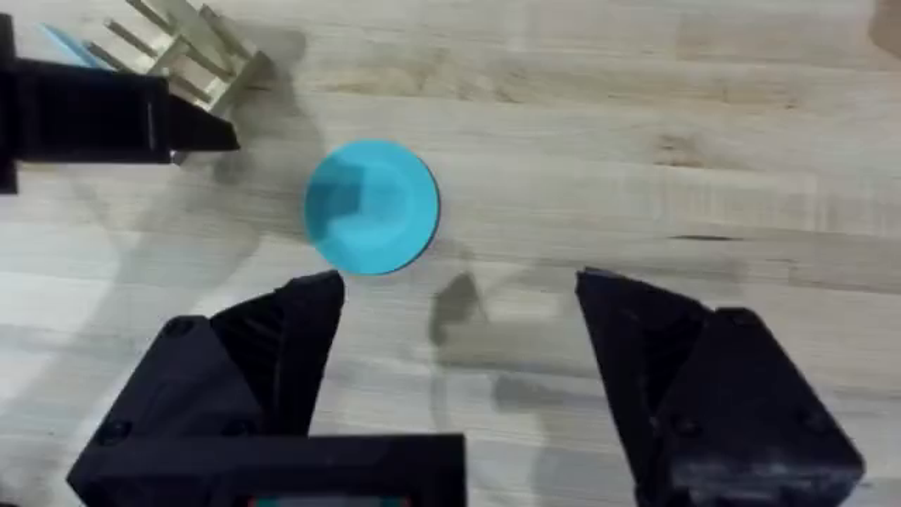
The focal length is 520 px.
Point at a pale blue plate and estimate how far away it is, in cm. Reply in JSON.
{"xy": [370, 202], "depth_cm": 43.5}
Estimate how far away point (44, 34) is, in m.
0.476
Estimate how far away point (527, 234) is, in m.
0.428
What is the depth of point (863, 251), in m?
0.408
